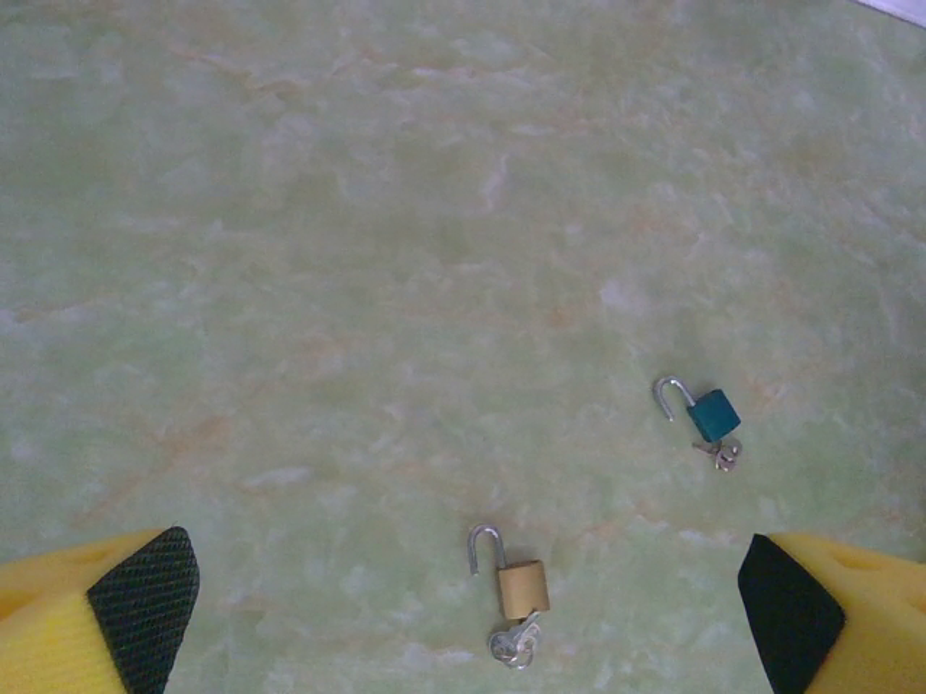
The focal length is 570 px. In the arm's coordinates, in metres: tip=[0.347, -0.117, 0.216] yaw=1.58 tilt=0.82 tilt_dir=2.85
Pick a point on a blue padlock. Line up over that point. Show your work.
Blue padlock: pixel (712, 414)
Going straight down, the gripper lands at: (348, 505)
Offset right in the picture ≈ 0.212 m
Offset up in the picture ≈ 0.055 m
Picture right, in the arm's axes = (cos(yaw), sin(yaw)) = (cos(1.58), sin(1.58)) = (-0.009, 1.000)
Picture up, in the arm's axes = (-sin(yaw), cos(yaw)) = (-1.000, -0.009)
Move = offset right × picture right + offset up × picture up = 0.212 × (-0.009, 1.000) + 0.055 × (-1.000, -0.009) = (-0.057, 0.212) m
Target = tip + move = (0.347, -0.117) + (-0.057, 0.212) = (0.290, 0.095) m
Distance to move = √((-0.057)² + 0.212²) = 0.220 m
Lined up already (within 0.02 m)? 0.220 ≥ 0.02, so no
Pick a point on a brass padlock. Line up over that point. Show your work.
Brass padlock: pixel (521, 587)
Going straight down, the gripper lands at: (348, 505)
Offset right in the picture ≈ 0.089 m
Offset up in the picture ≈ -0.039 m
Picture right, in the arm's axes = (cos(yaw), sin(yaw)) = (cos(1.58), sin(1.58)) = (-0.009, 1.000)
Picture up, in the arm's axes = (-sin(yaw), cos(yaw)) = (-1.000, -0.009)
Move = offset right × picture right + offset up × picture up = 0.089 × (-0.009, 1.000) + (-0.039) × (-1.000, -0.009) = (0.038, 0.089) m
Target = tip + move = (0.347, -0.117) + (0.038, 0.089) = (0.385, -0.028) m
Distance to move = √(0.038² + 0.089²) = 0.097 m
Lined up already (within 0.02 m)? 0.097 ≥ 0.02, so no
